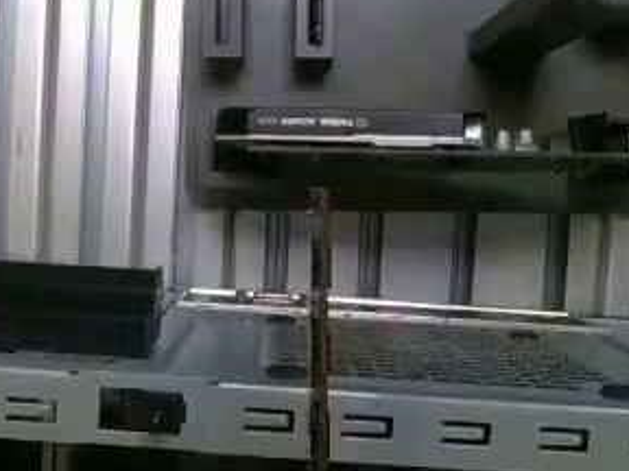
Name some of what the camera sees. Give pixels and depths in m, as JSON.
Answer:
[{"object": "black shroud", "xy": [352, 125], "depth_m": 0.281}]

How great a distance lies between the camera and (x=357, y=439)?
193mm

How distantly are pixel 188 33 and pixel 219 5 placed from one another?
0.02 m

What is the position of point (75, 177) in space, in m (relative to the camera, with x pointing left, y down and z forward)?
(0.100, -0.024, 0.354)

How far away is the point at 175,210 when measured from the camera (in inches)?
14.05

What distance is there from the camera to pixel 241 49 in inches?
12.95

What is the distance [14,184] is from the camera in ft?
1.16

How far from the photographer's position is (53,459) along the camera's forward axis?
0.34 meters

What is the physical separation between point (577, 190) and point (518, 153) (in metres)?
0.09

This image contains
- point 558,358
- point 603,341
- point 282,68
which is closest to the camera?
point 558,358

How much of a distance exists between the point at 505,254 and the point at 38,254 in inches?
7.69

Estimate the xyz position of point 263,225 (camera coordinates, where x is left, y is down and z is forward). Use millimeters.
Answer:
(22, -4, 360)

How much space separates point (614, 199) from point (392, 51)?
0.11 meters

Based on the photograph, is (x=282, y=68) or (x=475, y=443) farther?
(x=282, y=68)

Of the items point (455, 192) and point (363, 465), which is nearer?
point (363, 465)

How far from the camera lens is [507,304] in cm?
36.8

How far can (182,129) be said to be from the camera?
0.35 metres

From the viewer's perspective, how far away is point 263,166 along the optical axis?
0.30 metres
